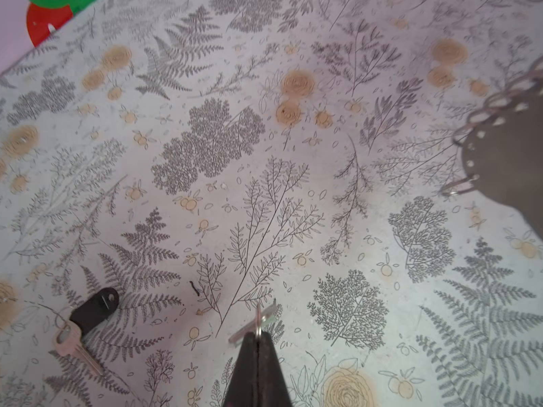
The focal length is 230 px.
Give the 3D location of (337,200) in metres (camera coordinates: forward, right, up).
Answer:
(0.224, 0.062, 0.001)

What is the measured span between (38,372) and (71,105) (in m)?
0.266

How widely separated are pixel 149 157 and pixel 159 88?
0.299ft

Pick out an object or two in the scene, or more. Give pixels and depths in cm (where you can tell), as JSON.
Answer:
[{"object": "keyring", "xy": [535, 158]}, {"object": "silver key", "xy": [268, 316], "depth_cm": 18.7}, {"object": "black-tagged key", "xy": [94, 309], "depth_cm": 18.3}]

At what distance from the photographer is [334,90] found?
0.892 feet

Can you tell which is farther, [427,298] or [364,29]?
[364,29]

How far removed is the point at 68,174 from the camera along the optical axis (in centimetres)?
23.6

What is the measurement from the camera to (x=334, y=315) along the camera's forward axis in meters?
0.189

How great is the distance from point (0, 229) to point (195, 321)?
22.4 centimetres

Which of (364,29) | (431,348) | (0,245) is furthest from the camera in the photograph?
(364,29)

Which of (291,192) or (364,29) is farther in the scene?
(364,29)

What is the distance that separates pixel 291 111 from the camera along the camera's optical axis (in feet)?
0.859

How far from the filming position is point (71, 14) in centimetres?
35.0

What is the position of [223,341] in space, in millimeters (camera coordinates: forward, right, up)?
(181, -40, -106)

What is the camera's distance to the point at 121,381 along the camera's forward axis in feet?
0.557

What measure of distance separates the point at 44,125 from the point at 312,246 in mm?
334

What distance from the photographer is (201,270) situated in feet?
0.658

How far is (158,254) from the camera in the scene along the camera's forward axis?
0.205m
